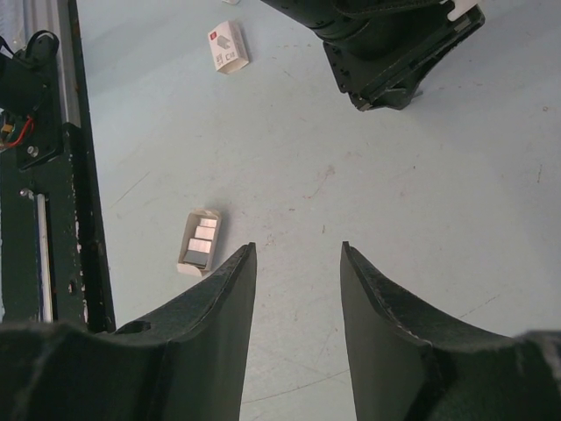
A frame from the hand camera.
The camera depth at the point at (394,369) is 7 centimeters.
Looking through the camera, the point at (448,231) is about 31 centimeters away.
Between the point at (10,95) and the point at (441,143), the one that comes first in depth is the point at (441,143).
